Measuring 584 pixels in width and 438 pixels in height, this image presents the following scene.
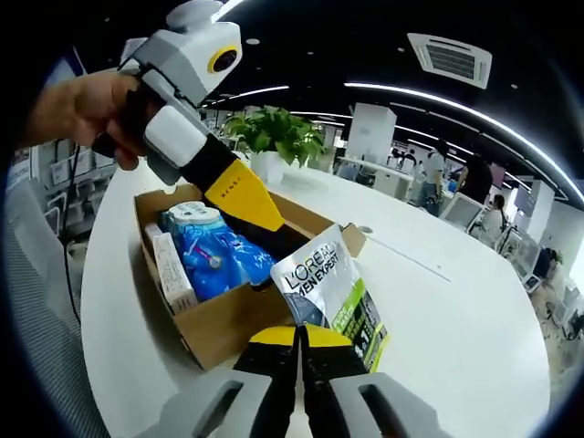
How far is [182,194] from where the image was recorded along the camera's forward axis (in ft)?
1.032

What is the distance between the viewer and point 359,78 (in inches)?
120.30

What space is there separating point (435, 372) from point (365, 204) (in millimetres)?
615

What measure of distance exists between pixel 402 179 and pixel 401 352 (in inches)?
126.12

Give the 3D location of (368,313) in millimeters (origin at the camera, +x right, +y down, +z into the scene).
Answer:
(65, 76, 167)

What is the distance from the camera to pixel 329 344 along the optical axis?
0.264ft

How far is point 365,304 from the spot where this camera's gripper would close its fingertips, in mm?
62

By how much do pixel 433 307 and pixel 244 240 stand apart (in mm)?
321

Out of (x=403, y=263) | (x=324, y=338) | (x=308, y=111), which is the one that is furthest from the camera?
(x=308, y=111)

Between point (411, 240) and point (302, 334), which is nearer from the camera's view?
point (302, 334)

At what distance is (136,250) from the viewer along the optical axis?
0.814ft

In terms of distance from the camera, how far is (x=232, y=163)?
0.286 ft

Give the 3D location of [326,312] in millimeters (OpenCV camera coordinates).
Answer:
(17, 54, 124)

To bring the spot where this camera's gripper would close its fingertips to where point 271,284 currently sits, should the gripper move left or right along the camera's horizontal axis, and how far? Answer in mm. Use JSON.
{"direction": "left", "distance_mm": 35}

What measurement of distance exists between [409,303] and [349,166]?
3896 mm

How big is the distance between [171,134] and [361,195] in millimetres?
821

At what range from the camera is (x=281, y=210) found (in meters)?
0.423

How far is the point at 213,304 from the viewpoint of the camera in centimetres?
10.9

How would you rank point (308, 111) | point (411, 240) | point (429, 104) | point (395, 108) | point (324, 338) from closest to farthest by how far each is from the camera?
1. point (324, 338)
2. point (411, 240)
3. point (429, 104)
4. point (395, 108)
5. point (308, 111)

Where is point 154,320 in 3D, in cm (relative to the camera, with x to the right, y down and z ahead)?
(-16.8, 9.9, 15.8)

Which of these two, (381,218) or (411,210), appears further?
(411,210)

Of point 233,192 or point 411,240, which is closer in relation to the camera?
point 233,192

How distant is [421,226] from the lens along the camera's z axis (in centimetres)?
60.7

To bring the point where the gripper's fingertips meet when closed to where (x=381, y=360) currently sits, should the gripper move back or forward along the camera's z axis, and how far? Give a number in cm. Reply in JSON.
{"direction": "forward", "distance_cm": 4.0}

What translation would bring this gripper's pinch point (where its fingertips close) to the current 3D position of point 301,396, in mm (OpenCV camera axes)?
(-11, 90, 0)

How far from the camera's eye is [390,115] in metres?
4.358

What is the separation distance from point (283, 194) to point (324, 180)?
0.413 meters
